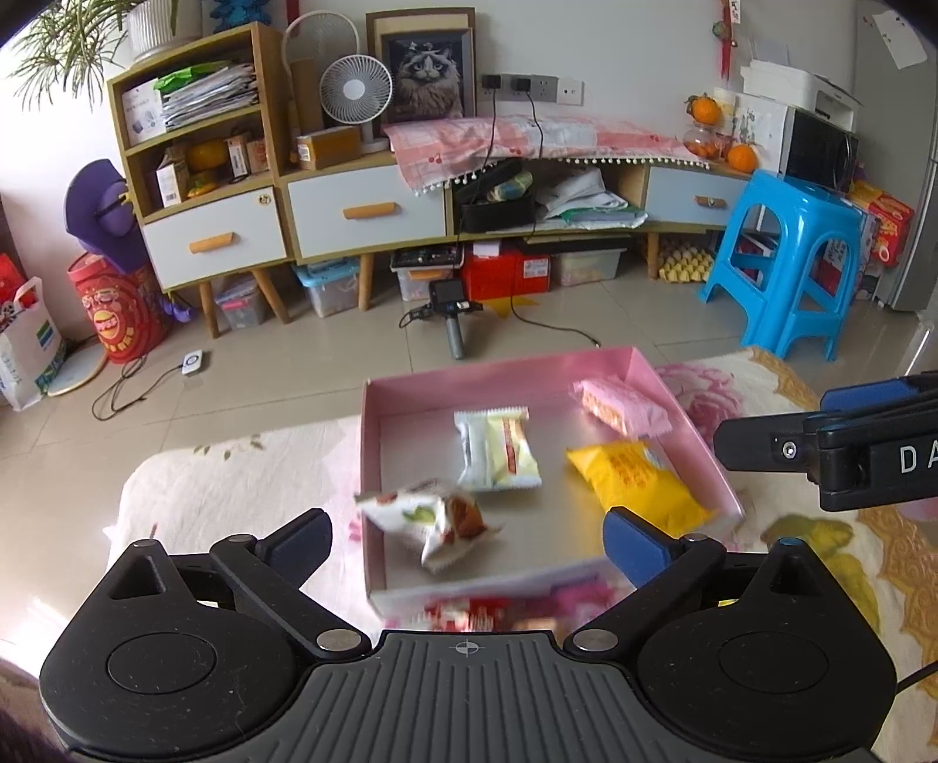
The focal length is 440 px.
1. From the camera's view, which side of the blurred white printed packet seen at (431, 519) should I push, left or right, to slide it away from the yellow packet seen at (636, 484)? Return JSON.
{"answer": "right"}
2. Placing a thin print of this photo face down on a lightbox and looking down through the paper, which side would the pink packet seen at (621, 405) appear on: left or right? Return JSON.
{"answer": "left"}
